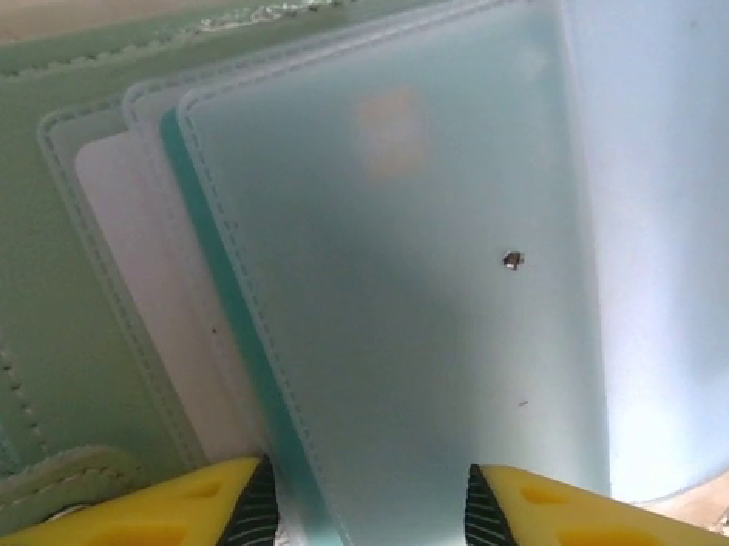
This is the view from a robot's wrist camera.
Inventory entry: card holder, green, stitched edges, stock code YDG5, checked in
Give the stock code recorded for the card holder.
YDG5
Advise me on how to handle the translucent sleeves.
Grip them gently by the edges so the thin plastic doesn't crease or tear.
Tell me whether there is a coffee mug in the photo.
No, there is no coffee mug in view.
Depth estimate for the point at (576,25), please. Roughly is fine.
8 centimeters
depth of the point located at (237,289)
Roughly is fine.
8 centimeters
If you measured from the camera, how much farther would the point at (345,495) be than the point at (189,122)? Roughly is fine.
2 centimeters
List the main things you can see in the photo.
Green stitched wallet, clear sleeves, cards, yellow gripper fingers
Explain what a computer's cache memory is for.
It keeps frequently used data close to the processor so it can be reached faster.
